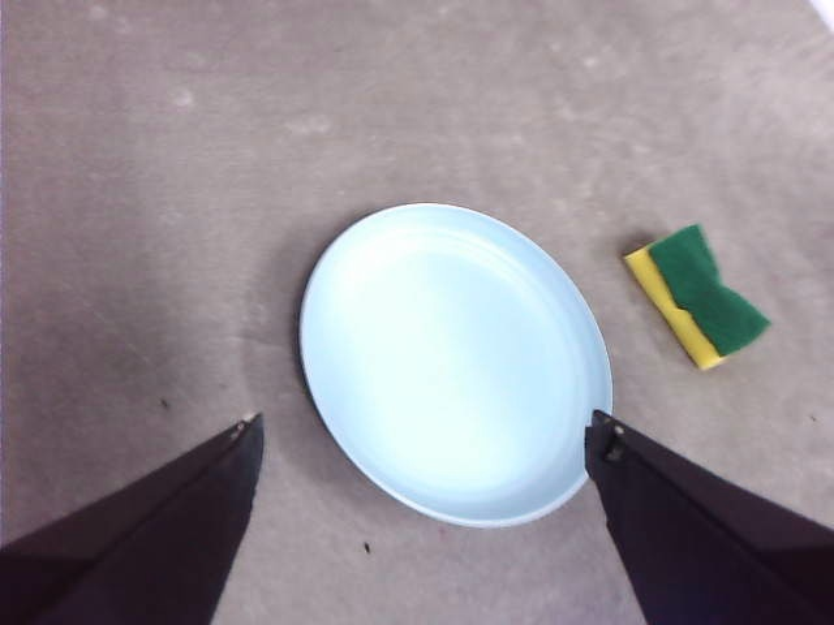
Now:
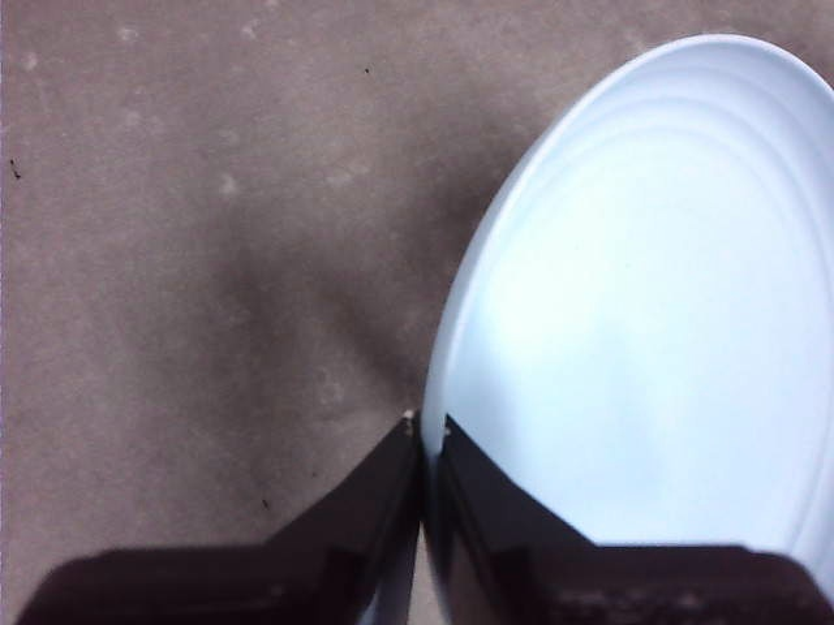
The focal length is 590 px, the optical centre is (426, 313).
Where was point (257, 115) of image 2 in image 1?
[229, 49]
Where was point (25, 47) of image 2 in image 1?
out of view
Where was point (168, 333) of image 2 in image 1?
[91, 214]
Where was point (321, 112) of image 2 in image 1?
[291, 67]
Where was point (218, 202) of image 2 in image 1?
[172, 110]
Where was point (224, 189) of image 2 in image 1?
[182, 101]
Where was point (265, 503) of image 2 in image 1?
[163, 402]
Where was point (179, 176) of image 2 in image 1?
[136, 75]
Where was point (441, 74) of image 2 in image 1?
[405, 75]
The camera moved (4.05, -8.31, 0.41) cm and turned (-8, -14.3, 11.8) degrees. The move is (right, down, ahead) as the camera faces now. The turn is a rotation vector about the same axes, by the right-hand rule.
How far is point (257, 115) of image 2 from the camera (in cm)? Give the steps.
Match in image 1: (229, 49)
Lens distortion: small
Without the rotation = (229, 49) rotated by (8, 14.3, -11.8) degrees = (317, -4)
Shift in y = -4 − 115 = -119 px
Pixels from centre = -4 − 313 = -317 px
Depth = (focal length × move down − pixels from centre × move ahead) / shift = (590 × (-8.31) − (-317) × 0.41) / (-119) = (-4902.9 − (-129.97)) / (-119) = -4772.93 / (-119) = 40.1 cm
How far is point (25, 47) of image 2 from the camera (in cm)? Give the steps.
Match in image 1: out of view, so can't triangulate
Depth by eye ≈ 40.7 cm
